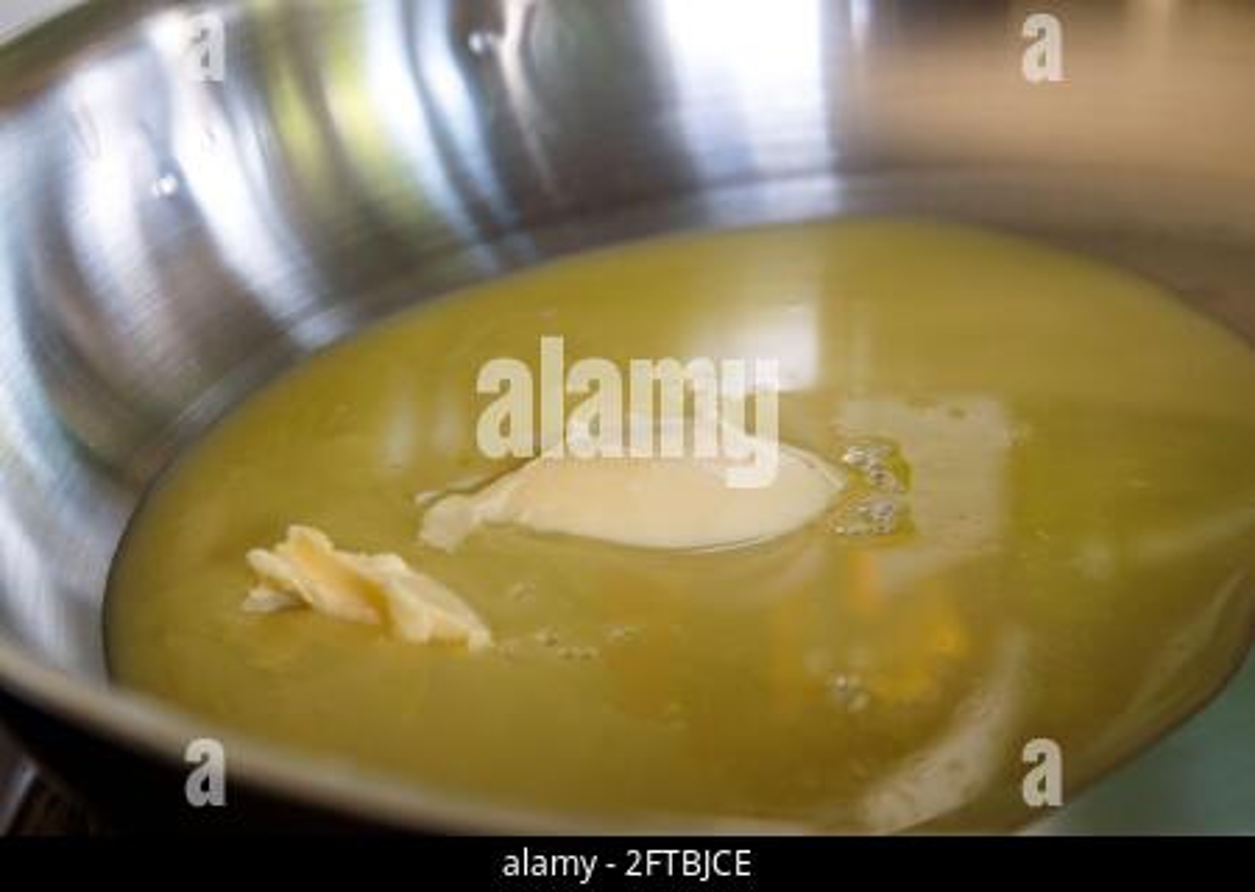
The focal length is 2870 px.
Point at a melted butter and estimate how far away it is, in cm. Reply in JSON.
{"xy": [645, 500], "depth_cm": 45.1}
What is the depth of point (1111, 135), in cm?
54.3
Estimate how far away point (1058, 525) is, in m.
0.44
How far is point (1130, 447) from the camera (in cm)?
46.4
